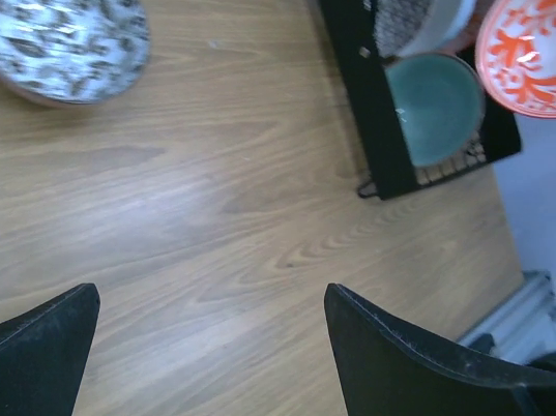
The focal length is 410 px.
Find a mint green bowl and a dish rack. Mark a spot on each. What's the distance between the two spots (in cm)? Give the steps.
Mint green bowl: at (435, 87), depth ≈ 43.4 cm
Dish rack: at (350, 10), depth ≈ 41.2 cm
Gap in the image plane ≈ 12.1 cm
Depth gap = 43.4 − 41.2 = 2.2 cm
Total distance = √(gap in the image plane² + depth gap²) = √(12.1² + 2.2²) = 12.3 cm
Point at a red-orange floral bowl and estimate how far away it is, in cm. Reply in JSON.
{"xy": [516, 49], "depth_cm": 32.6}
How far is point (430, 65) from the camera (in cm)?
42.7
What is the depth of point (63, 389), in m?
0.12
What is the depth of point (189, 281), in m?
0.34
